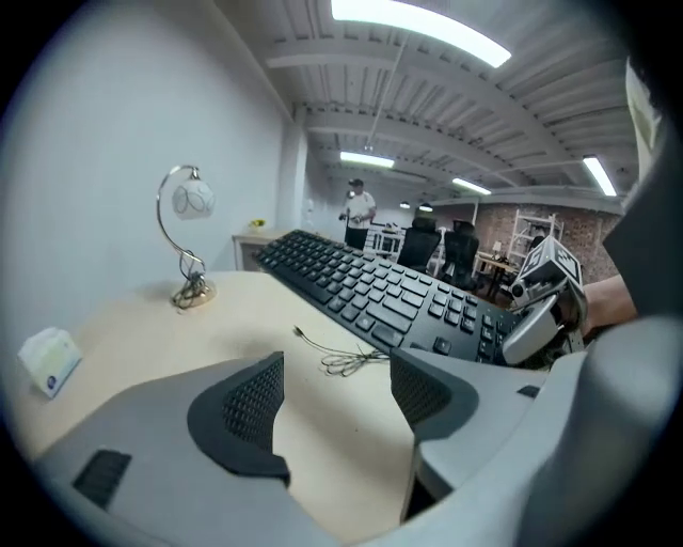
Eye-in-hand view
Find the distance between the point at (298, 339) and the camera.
about 354 mm
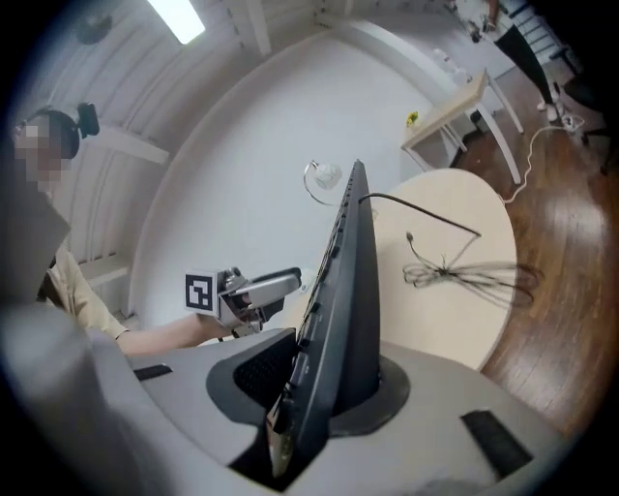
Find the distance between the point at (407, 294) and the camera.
about 238 mm
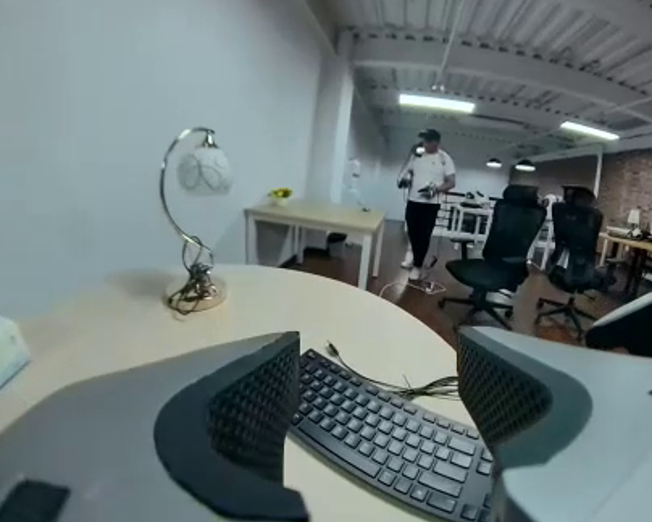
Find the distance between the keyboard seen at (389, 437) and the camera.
about 289 mm
